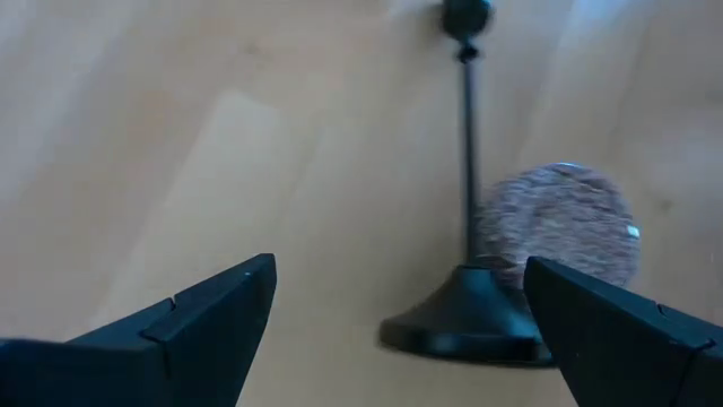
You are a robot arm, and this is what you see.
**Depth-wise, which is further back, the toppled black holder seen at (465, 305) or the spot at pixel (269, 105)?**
The spot at pixel (269, 105).

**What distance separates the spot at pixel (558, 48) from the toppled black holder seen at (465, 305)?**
0.164m.

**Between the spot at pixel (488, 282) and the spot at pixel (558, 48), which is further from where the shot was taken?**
The spot at pixel (558, 48).

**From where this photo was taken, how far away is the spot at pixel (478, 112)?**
0.186m.

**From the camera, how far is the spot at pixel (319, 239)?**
0.161m.

